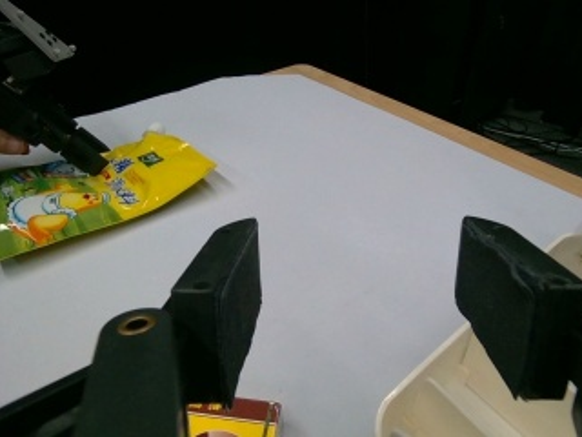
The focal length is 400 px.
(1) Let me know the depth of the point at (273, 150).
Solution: Maybe 46.1 cm.
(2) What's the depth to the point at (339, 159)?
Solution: Estimated at 44.1 cm.
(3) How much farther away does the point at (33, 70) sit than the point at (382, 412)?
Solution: 18.8 cm more distance.
